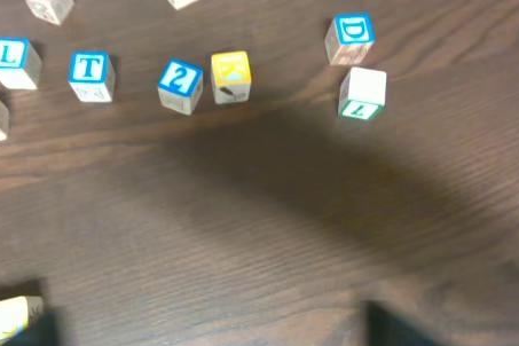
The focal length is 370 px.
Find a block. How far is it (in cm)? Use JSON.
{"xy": [348, 38], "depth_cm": 31.7}
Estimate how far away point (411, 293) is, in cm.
29.3
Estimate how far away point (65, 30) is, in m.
0.354
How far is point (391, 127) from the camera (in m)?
0.330
